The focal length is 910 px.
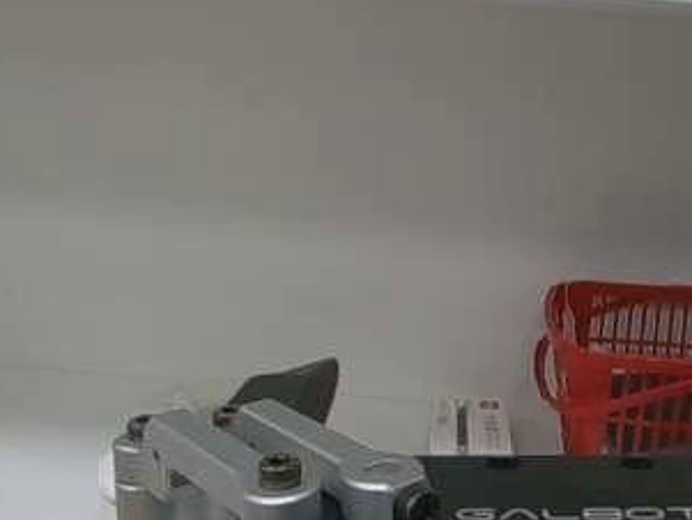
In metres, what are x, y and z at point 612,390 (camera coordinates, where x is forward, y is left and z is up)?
(0.552, -0.165, -0.081)

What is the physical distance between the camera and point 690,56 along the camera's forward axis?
0.654 m

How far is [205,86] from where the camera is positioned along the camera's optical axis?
731mm

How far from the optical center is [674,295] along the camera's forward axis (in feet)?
2.261

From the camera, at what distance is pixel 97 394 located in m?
0.763

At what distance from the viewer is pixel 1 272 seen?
2.628ft

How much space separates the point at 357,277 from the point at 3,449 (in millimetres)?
272

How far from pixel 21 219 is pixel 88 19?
173mm

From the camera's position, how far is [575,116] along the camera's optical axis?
0.682 metres

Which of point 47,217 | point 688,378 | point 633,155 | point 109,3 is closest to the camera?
point 688,378

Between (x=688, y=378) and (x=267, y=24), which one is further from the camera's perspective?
(x=267, y=24)

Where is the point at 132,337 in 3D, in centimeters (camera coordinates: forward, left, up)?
(79.3, 17.1, -6.1)

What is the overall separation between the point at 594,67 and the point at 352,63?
188mm

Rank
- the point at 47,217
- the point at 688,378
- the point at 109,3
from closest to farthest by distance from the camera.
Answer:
the point at 688,378 < the point at 109,3 < the point at 47,217

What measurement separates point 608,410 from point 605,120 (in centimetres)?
24.1

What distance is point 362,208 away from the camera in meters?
0.731

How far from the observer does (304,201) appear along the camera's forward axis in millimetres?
738

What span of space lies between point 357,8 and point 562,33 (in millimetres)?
160

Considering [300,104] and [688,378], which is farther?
[300,104]

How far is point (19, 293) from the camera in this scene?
0.802 meters

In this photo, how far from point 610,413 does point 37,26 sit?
20.74 inches

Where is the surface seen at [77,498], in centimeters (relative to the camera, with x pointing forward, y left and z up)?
(60.7, 16.1, -14.4)

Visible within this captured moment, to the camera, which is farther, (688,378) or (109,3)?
(109,3)
